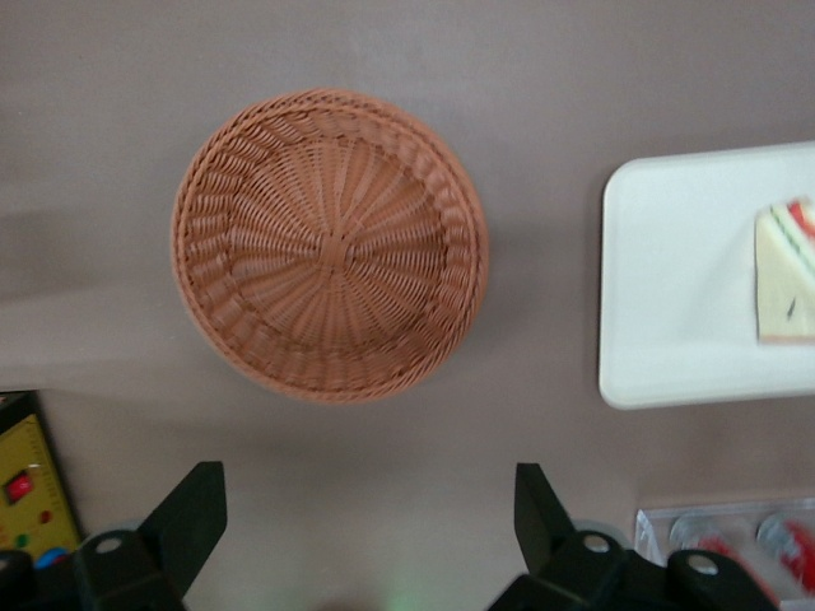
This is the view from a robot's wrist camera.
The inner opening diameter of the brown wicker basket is 27.3 centimeters.
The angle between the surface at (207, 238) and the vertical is 30°.
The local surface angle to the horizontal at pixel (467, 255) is 61°.
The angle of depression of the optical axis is 72°.
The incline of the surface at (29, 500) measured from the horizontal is 89°.
